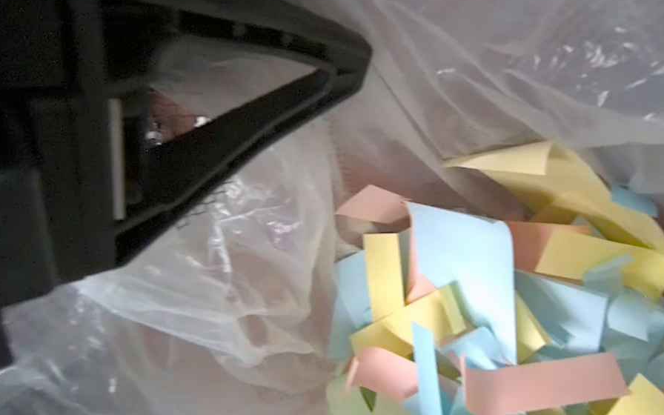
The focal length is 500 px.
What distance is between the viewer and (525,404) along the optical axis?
17.5cm

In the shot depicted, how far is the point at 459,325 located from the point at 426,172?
2.36 inches

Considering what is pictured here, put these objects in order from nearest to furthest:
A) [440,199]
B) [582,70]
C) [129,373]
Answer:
[582,70] < [129,373] < [440,199]

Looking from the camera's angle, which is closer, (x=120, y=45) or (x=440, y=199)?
(x=120, y=45)

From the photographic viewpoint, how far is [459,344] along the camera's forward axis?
19.1 centimetres

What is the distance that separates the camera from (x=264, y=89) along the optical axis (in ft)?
0.49

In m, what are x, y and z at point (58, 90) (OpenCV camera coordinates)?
(-0.042, -0.017, 0.094)

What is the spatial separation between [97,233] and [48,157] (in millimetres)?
20

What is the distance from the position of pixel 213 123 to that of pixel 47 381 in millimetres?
77

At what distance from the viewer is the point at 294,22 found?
0.12 m

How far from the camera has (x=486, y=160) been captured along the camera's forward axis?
0.17 metres

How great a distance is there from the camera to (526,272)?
185 millimetres

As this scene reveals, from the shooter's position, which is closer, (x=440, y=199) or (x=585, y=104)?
(x=585, y=104)

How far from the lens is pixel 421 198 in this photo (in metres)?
0.21

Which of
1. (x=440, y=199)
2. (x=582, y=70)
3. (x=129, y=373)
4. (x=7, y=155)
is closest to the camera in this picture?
(x=7, y=155)

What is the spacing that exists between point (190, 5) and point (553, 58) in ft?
0.26

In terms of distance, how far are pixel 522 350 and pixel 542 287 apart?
2.5 cm

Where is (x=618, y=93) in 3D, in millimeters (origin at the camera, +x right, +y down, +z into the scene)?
(67, -25, 106)

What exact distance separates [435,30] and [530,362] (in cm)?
12.5

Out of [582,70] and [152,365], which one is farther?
[152,365]

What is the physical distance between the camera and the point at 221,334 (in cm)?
16.9

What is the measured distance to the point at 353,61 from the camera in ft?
0.46

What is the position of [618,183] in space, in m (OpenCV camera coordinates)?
(0.099, -0.008, 0.156)
